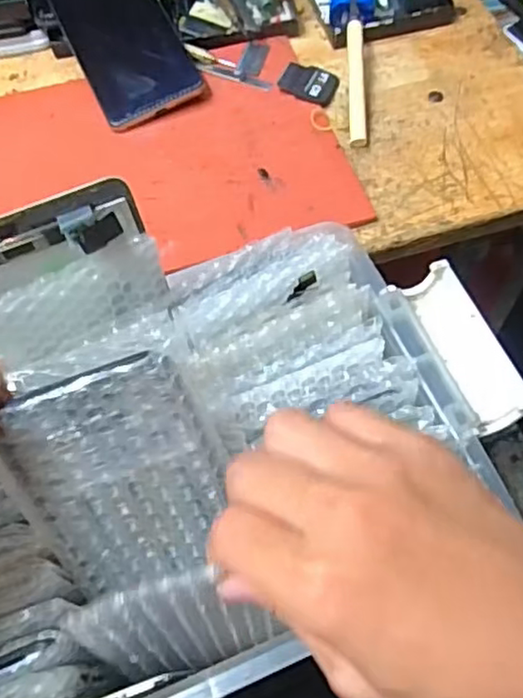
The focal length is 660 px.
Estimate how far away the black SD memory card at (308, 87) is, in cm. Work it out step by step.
Edges: (281, 74), (336, 92)
True size ≈ 4.4 cm
Size in pixels = sqrt((336 - 281)^2 + (92 - 74)^2) = 58 px
Depth = focal length * true size / size in pixels = 660 * 4.4 / 58 = 50.1 cm
